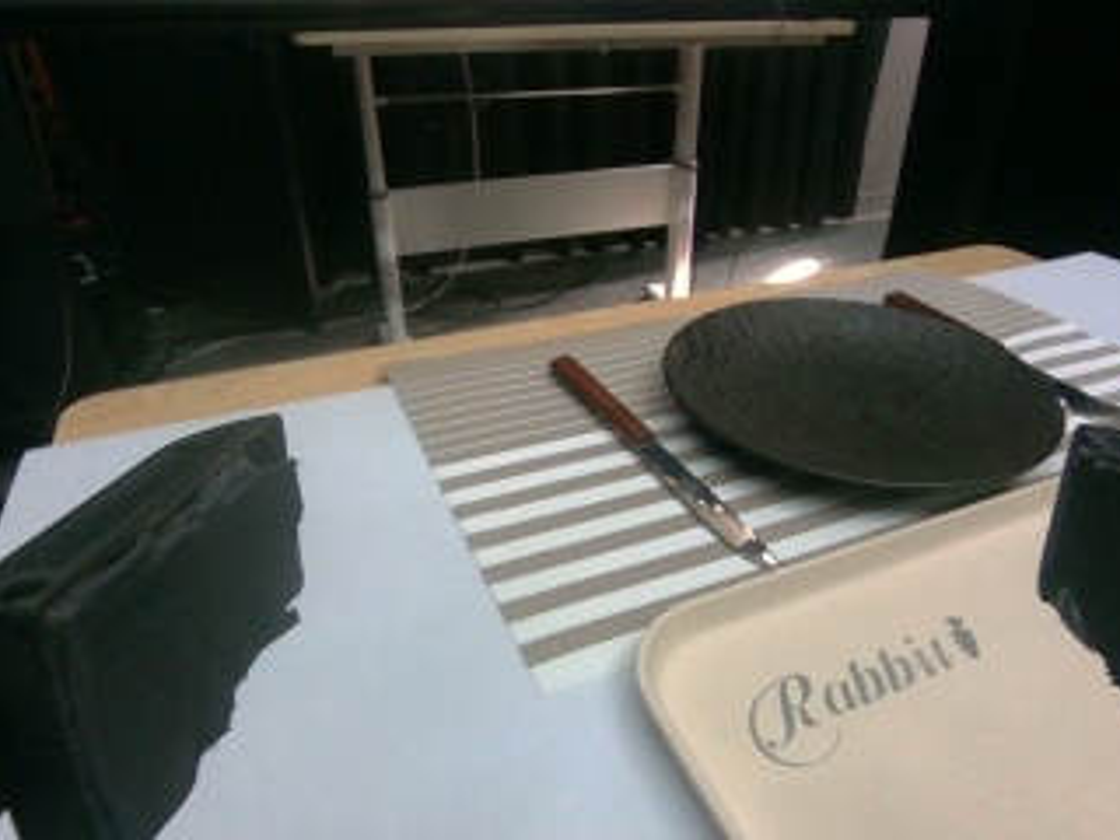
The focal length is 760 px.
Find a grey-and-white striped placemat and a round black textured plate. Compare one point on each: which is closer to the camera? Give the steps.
Grey-and-white striped placemat: pixel (589, 547), depth: about 32.6 cm
Round black textured plate: pixel (869, 393), depth: about 42.6 cm
Compare the depths: 32.6 < 42.6
Closer to the camera: grey-and-white striped placemat
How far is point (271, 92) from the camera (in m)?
1.443
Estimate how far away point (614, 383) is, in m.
0.451
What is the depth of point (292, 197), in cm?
155.2
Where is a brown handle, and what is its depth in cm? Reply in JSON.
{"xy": [586, 390], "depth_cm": 42.5}
